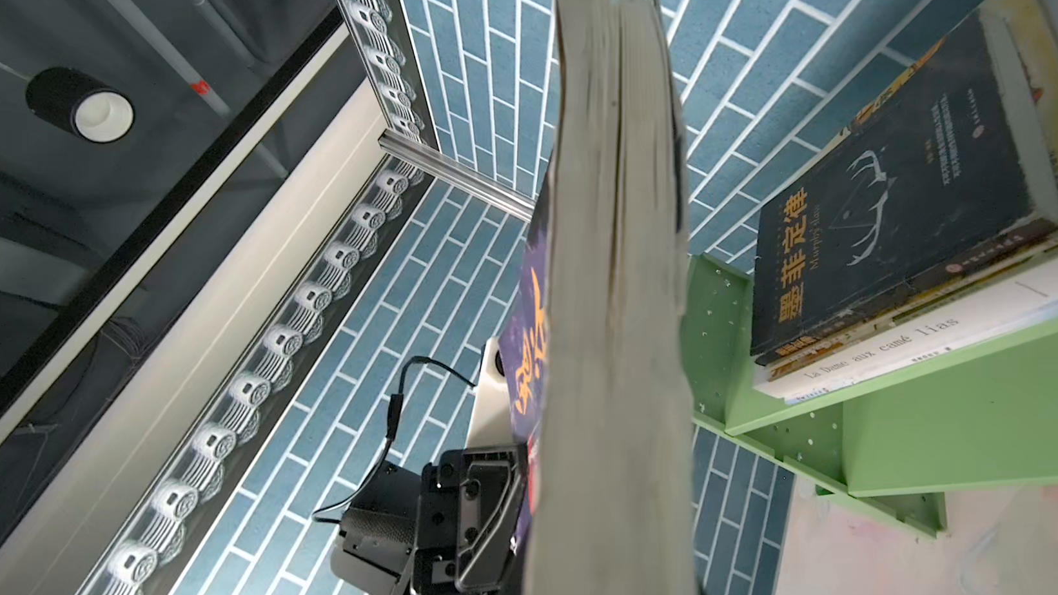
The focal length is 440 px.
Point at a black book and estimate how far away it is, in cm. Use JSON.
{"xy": [926, 194], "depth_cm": 24.5}
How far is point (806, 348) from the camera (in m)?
0.313
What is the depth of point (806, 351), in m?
0.315
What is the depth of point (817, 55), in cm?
39.3
